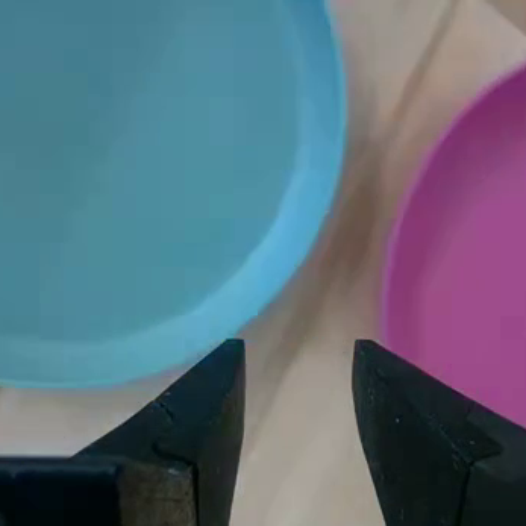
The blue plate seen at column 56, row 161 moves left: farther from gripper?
yes

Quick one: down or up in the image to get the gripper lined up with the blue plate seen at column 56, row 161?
up

